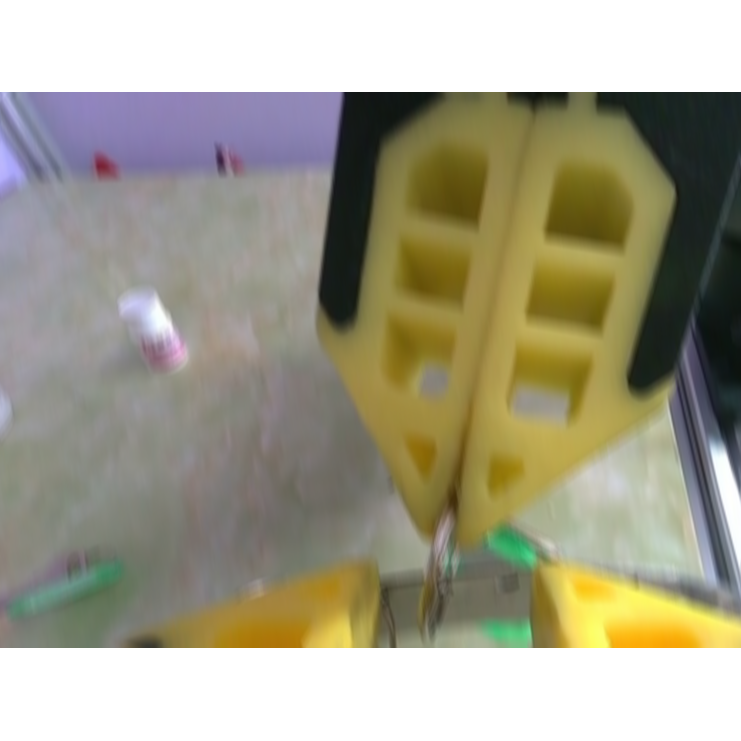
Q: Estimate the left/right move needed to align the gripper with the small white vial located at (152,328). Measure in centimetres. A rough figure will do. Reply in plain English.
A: The left-right offset of the small white vial located at (152,328) with respect to the end effector is 21 centimeters left.
